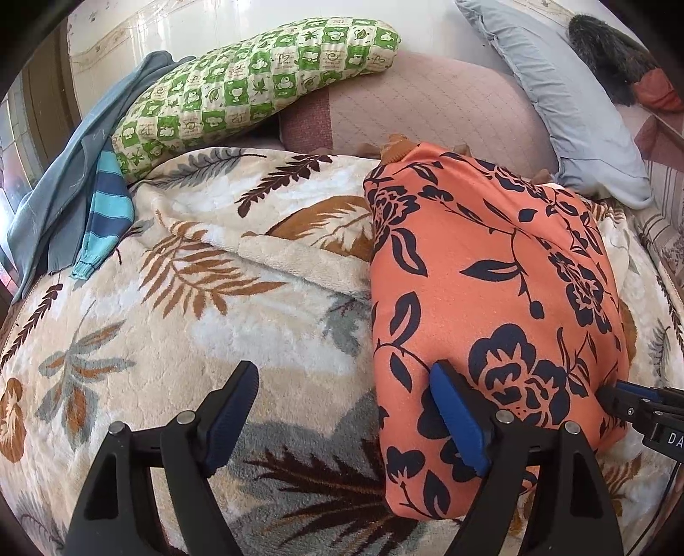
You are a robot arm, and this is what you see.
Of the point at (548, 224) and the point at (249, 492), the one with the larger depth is the point at (548, 224).
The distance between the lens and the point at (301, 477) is 11.7 centimeters.
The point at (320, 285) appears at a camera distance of 20.0 centimeters.
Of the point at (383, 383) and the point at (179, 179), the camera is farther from the point at (179, 179).
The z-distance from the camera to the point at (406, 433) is 10.1 centimeters.
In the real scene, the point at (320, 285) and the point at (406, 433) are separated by 12.8 centimeters, point to point.
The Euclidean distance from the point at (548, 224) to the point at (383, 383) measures 18.8 centimeters.
